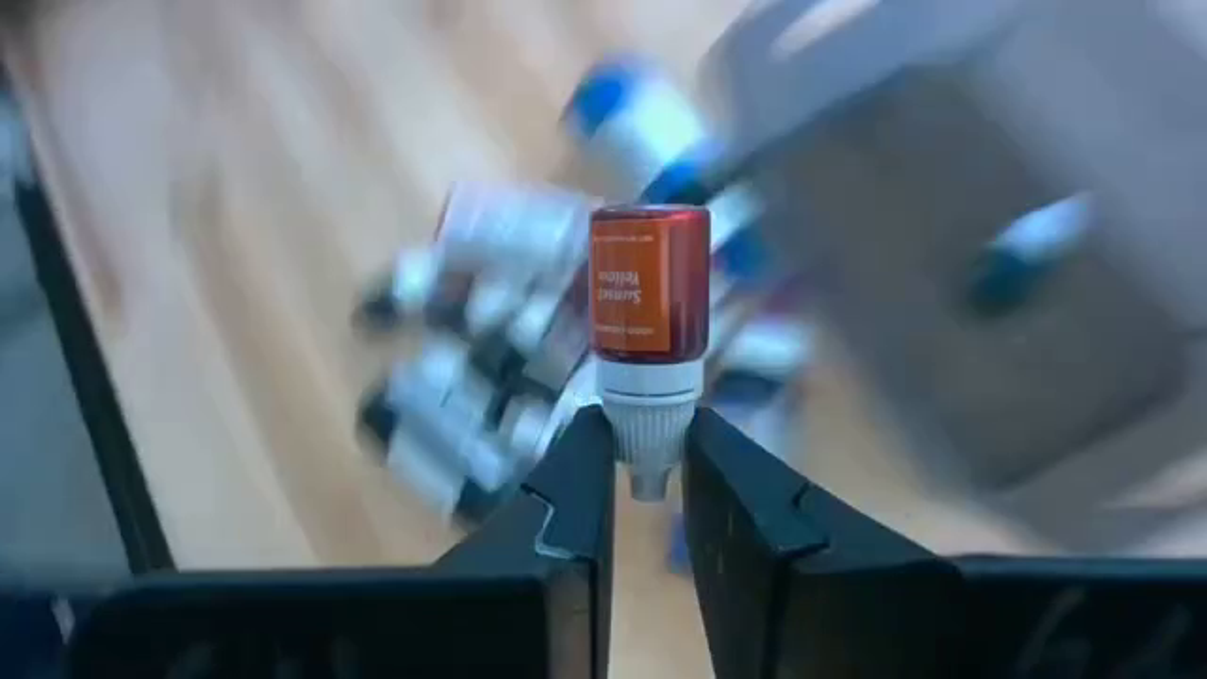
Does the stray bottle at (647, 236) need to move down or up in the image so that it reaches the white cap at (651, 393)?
down

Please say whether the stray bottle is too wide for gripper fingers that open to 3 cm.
nope

